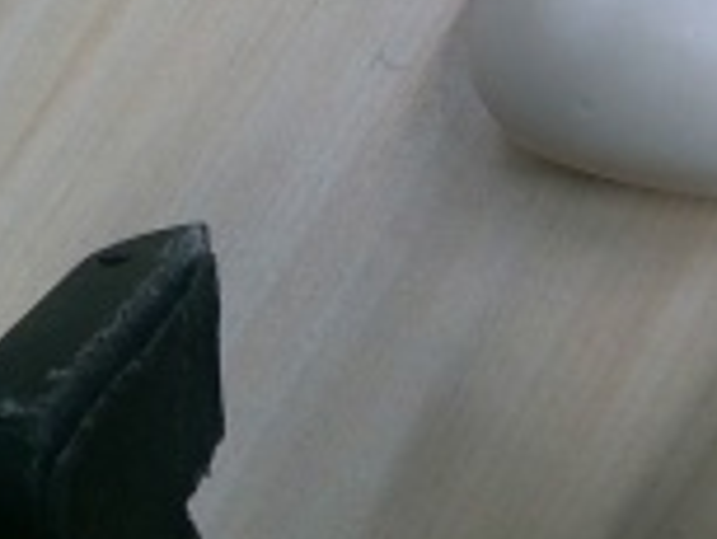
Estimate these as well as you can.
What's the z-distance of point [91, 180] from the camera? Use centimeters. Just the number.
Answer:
15.8
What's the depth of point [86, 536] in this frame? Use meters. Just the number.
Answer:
0.073
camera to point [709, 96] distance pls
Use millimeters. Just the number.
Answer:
111
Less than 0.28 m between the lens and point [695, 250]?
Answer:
yes
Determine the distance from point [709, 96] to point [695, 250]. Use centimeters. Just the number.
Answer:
3.1
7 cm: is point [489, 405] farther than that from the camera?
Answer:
yes
